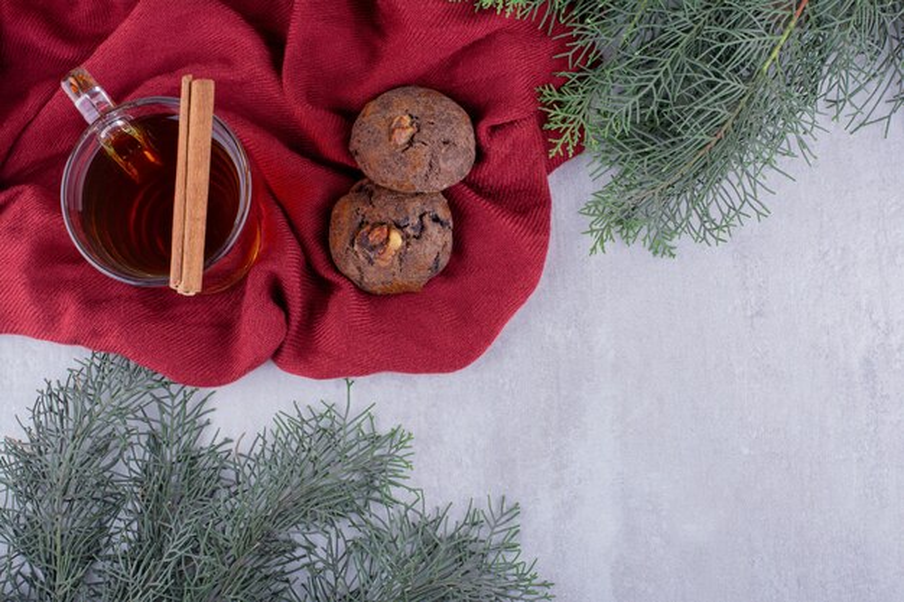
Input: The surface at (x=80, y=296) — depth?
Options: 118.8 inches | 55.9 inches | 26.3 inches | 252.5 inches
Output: 26.3 inches
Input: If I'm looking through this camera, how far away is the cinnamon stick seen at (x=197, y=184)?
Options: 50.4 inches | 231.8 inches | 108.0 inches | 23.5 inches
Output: 23.5 inches
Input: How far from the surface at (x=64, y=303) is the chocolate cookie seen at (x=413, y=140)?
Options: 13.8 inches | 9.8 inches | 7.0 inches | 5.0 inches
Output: 7.0 inches
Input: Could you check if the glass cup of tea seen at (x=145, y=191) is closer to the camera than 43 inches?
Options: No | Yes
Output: Yes
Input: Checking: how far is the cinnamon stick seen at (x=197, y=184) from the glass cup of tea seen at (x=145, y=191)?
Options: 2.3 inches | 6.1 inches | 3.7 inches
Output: 2.3 inches
